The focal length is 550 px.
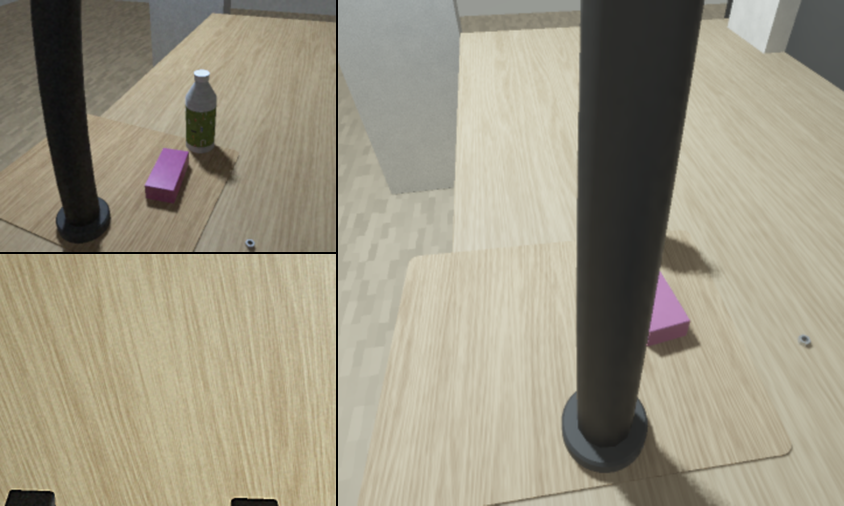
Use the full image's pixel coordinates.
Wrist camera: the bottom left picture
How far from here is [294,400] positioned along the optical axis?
2.106ft

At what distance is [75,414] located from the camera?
2.162 ft

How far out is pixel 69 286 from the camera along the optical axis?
0.574 metres

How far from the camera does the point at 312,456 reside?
0.683 metres

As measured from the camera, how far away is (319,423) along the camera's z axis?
65.8 cm

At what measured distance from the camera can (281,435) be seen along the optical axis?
66.8cm

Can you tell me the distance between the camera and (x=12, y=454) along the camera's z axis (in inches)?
27.27

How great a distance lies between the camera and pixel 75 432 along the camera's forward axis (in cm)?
67.3
